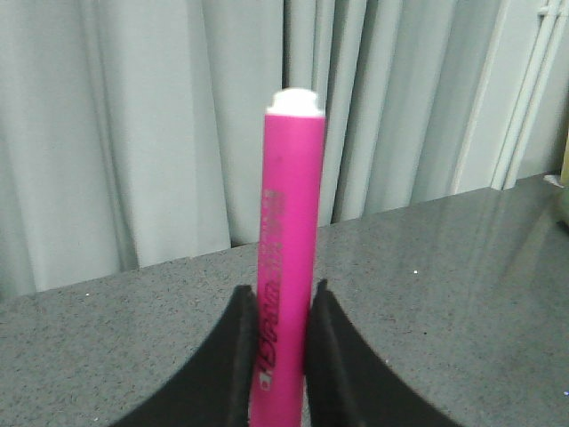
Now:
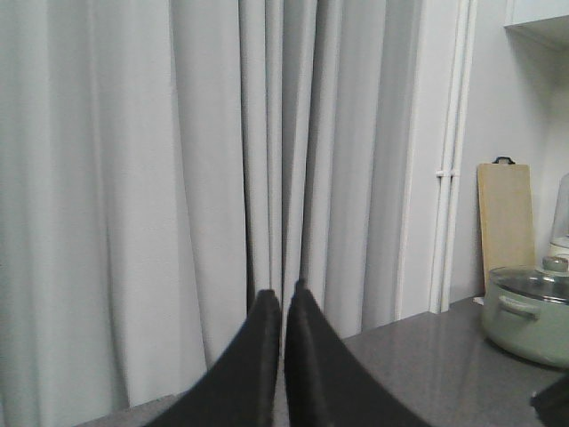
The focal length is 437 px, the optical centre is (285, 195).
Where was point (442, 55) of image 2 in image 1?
out of view
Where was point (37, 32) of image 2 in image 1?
out of view
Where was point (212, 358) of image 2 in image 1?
[236, 220]
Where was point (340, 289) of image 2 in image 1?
[391, 153]
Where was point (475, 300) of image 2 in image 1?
[546, 178]
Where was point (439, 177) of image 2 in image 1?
[541, 16]
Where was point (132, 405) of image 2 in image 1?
[142, 263]
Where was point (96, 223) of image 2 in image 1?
[77, 33]
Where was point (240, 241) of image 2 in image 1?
[274, 82]
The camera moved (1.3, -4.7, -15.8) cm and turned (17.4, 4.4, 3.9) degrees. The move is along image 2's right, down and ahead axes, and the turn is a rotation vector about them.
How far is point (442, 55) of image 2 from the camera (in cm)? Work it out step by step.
Same point in image 1: out of view, so can't triangulate
Estimated depth ~ 99.9 cm
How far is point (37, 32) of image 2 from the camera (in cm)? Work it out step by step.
Same point in image 1: out of view, so can't triangulate
Estimated depth ~ 52.3 cm
